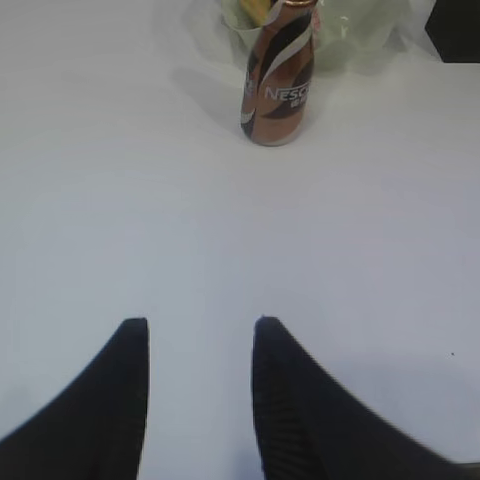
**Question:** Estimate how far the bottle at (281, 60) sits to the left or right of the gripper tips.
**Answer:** It's 7.1 cm to the right.

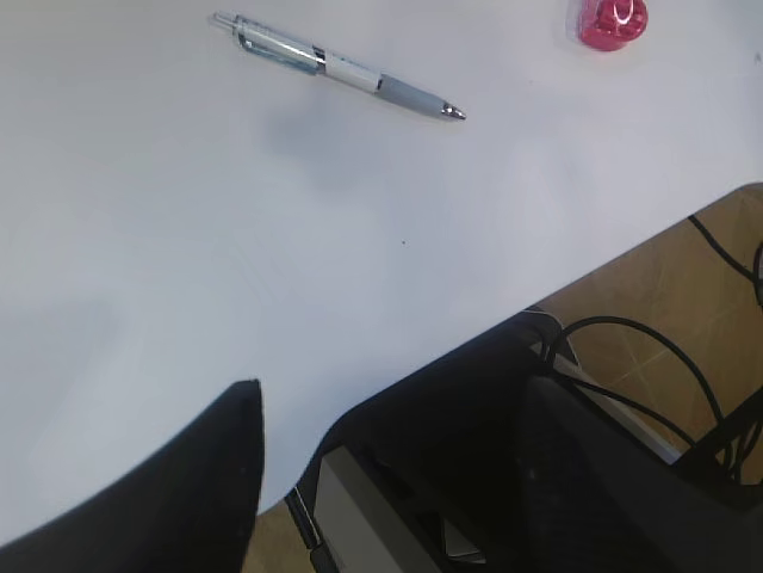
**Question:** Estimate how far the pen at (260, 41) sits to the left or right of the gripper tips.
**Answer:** It's 7.0 cm to the left.

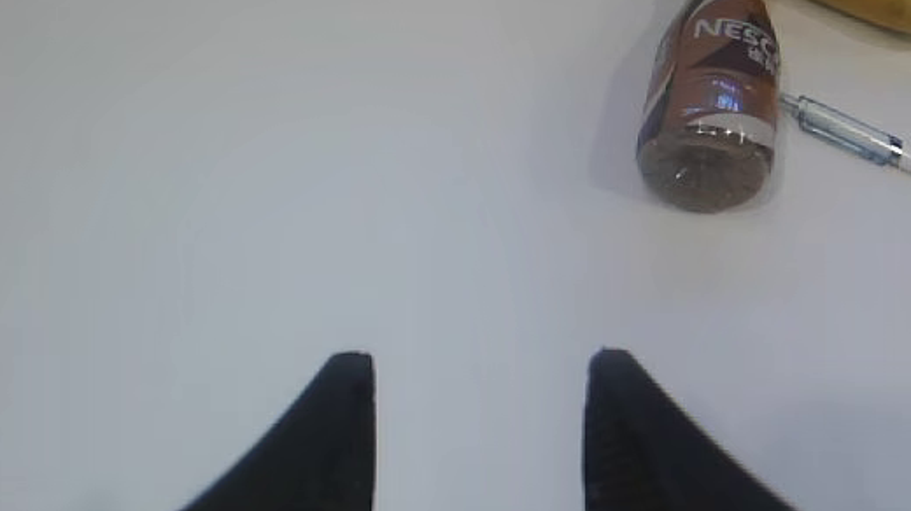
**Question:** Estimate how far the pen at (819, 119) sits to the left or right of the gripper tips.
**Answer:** It's 16.7 cm to the right.

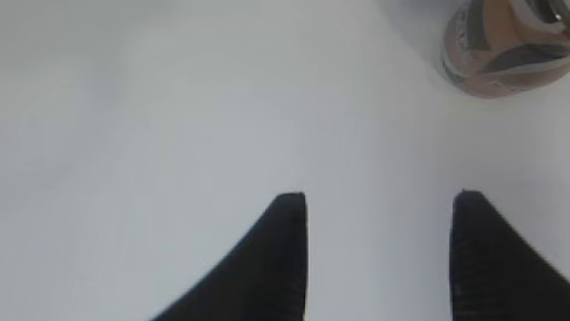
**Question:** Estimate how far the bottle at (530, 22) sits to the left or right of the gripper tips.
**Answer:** It's 6.1 cm to the right.

